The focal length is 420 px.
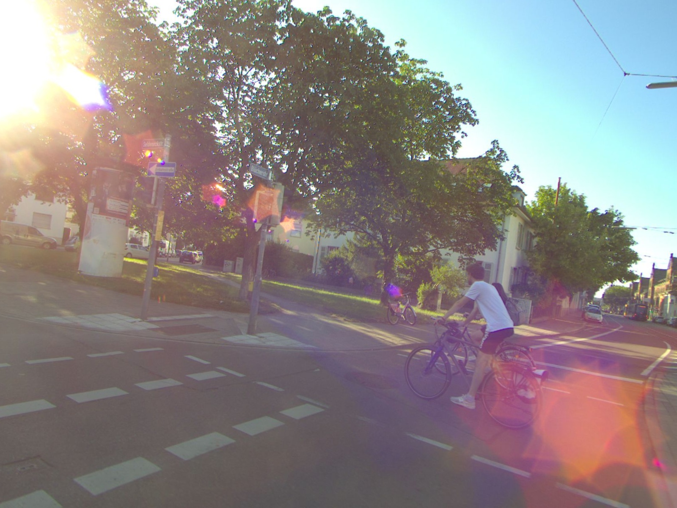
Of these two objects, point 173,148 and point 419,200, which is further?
point 419,200

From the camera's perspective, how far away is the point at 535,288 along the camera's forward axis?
30.9 meters

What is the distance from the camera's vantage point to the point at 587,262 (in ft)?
101

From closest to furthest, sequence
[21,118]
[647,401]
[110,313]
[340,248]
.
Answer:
[647,401] < [110,313] < [21,118] < [340,248]

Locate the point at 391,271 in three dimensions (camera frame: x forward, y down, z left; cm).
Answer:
(2218, 92, -276)

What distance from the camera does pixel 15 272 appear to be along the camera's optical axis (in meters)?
14.2

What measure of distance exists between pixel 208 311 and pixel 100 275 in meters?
5.41

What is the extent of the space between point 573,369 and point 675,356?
34.9 ft

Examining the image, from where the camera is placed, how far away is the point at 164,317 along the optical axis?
9.35m

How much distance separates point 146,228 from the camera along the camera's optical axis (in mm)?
29248

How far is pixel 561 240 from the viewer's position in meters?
32.9

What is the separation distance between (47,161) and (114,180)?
3058mm

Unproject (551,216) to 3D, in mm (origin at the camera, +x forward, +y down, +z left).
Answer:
(33597, -2774, -16624)

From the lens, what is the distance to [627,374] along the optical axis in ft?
35.3

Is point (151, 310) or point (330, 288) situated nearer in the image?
point (151, 310)

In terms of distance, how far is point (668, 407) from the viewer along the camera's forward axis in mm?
7183

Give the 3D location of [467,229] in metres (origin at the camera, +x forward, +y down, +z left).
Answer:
(18.12, -0.99, -5.48)

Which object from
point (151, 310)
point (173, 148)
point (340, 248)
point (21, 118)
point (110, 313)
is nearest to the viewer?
point (110, 313)

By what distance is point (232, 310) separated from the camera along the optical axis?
37.5 ft

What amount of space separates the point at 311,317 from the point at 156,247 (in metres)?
24.5

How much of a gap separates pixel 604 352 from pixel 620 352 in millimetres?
1343

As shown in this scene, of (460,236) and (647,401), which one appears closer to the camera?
(647,401)

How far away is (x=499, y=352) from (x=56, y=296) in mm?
10372
